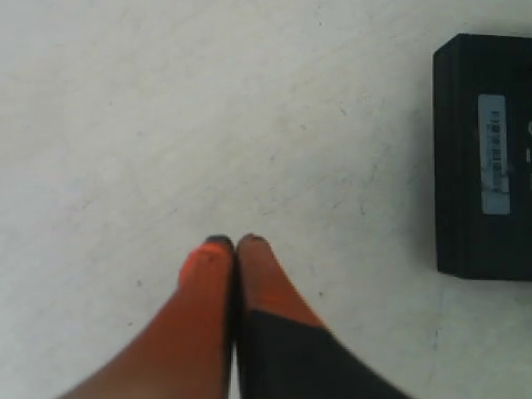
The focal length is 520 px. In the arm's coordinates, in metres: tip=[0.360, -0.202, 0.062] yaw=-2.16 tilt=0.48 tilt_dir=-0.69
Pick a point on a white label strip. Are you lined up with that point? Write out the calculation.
White label strip: pixel (492, 104)
Where the gripper would land: (226, 246)
Offset right in the picture ≈ 0.085 m
Offset up in the picture ≈ 0.049 m
Picture right, in the arm's axes = (cos(yaw), sin(yaw)) = (cos(-2.16), sin(-2.16)) = (-0.556, -0.831)
Picture up, in the arm's axes = (-sin(yaw), cos(yaw)) = (0.831, -0.556)
Move = offset right × picture right + offset up × picture up = 0.085 × (-0.556, -0.831) + 0.049 × (0.831, -0.556) = (-0.007, -0.098) m
Goal = tip + move = (0.360, -0.202) + (-0.007, -0.098) = (0.353, -0.300) m
Length of the move = √((-0.007)² + (-0.098)²) = 0.098 m
Lined up (within 0.02 m)? 0.098 ≥ 0.02, so no
